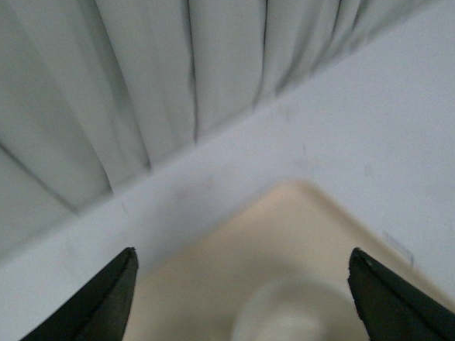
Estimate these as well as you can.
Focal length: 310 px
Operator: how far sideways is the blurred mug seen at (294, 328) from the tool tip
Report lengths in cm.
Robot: right: 6.2 cm
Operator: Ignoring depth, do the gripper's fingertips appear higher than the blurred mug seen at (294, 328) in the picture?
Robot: yes
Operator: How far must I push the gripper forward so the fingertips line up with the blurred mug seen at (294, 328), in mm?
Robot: 84 mm
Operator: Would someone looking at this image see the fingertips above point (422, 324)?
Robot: yes
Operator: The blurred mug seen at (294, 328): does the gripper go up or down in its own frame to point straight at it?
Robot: down
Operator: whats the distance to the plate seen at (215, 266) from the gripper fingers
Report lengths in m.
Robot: 0.212 m
